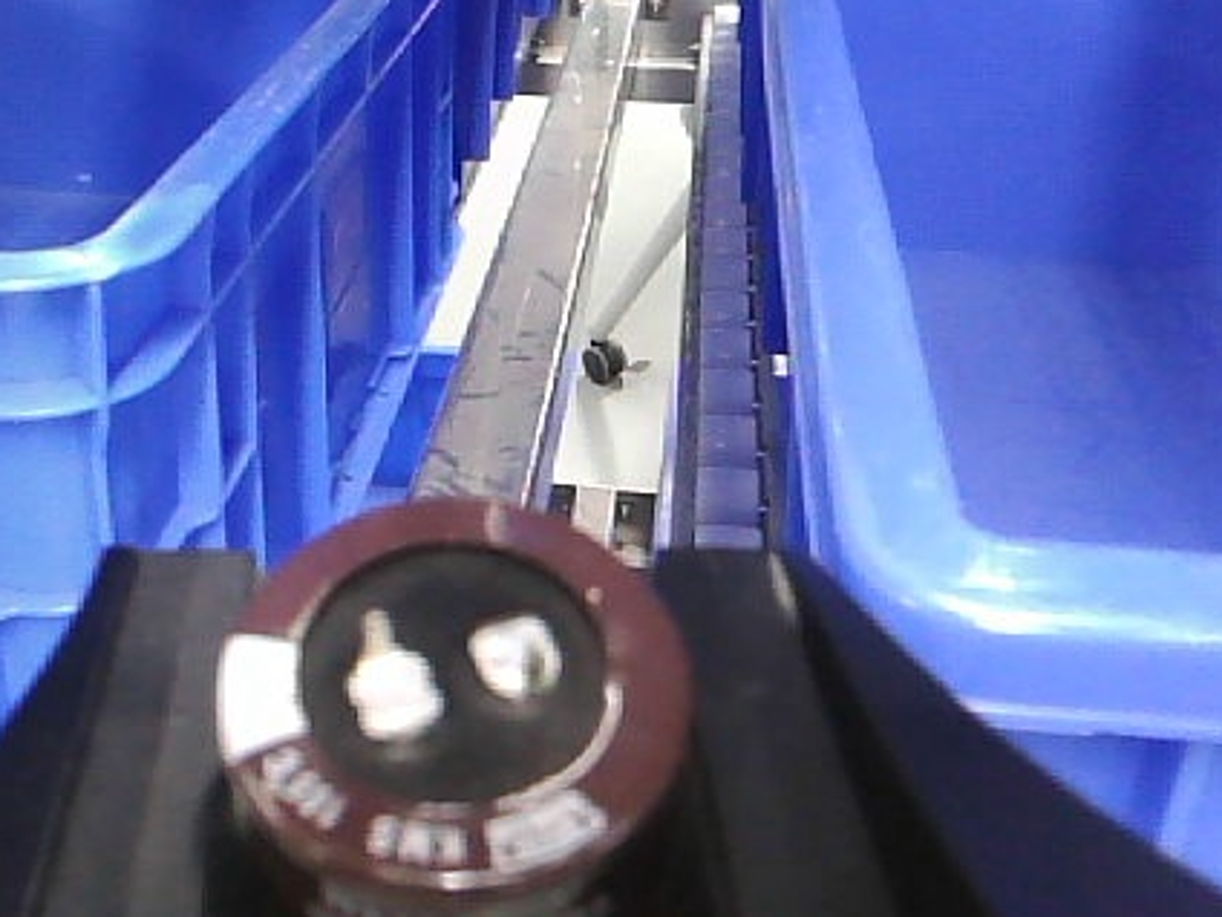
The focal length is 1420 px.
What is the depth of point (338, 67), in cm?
38.4
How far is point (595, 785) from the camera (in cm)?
8.2
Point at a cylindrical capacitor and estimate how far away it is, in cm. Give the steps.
Pixel: (456, 722)
Edges: (223, 751), (684, 751)
Apparent size = 684 − 223 = 461 px
Actual size ≈ 2.7 cm
Depth = focal length × actual size ÷ apparent size = 1420 × 2.7 ÷ 461 = 8.3 cm
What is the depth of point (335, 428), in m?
0.44
